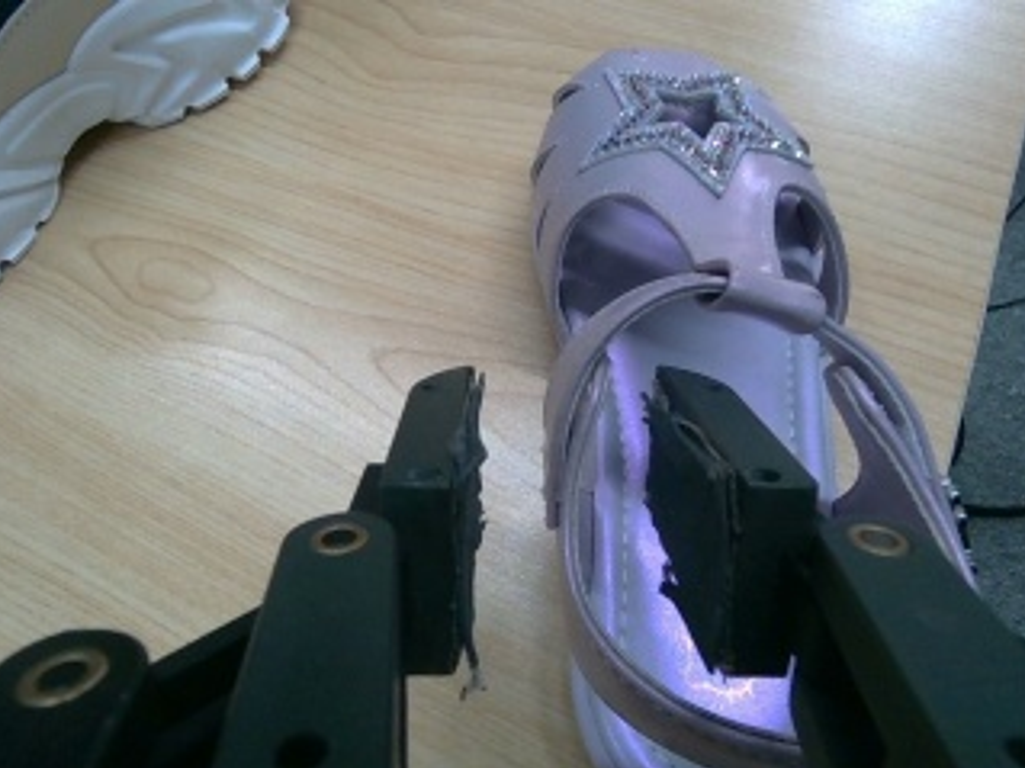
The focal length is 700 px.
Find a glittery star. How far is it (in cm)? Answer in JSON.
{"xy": [689, 117], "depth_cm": 14.5}
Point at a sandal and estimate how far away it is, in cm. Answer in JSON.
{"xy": [689, 245], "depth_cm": 10.5}
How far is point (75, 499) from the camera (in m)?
0.169
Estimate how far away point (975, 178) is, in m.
0.199
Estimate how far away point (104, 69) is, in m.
0.203
